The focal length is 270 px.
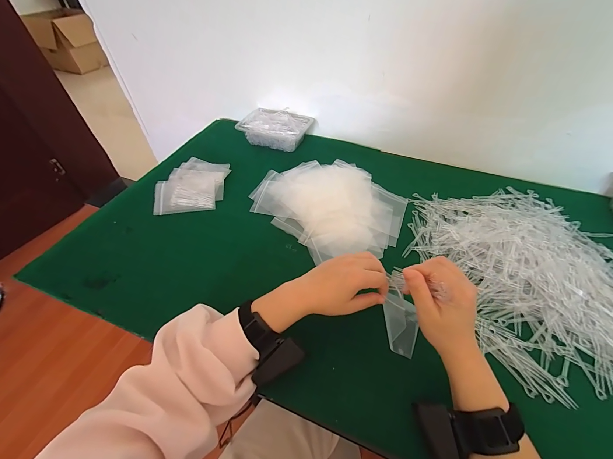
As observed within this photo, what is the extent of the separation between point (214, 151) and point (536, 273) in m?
0.708

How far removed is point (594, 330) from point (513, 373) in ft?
0.461

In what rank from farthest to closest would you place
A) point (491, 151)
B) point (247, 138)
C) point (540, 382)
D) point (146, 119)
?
point (146, 119), point (247, 138), point (491, 151), point (540, 382)

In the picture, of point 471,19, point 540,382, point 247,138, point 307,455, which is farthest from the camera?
point 247,138

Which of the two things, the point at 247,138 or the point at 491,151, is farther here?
the point at 247,138

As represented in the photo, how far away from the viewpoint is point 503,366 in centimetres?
36.1

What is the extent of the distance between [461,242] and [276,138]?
0.473 m

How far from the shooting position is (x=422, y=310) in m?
0.307

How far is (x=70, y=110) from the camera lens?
1.518 meters

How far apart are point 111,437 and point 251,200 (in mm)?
425

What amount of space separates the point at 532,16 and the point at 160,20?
834mm

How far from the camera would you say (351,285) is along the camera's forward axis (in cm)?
34.0

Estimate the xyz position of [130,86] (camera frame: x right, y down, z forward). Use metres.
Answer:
(-0.561, -0.455, 0.861)

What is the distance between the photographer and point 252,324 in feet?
1.068

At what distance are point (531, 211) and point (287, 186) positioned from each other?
49.2 cm

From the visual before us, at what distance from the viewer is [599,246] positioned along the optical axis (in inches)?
19.08

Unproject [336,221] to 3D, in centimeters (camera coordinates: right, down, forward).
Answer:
(5.8, -1.6, 51.6)

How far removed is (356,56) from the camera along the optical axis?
585 mm

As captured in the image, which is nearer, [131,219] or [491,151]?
[131,219]

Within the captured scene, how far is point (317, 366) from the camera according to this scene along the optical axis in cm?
47.7

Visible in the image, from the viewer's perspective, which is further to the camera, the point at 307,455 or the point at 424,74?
the point at 424,74

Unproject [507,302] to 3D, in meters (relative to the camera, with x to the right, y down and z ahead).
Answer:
(0.309, 0.112, 0.415)

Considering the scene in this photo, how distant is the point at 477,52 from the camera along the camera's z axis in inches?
20.58
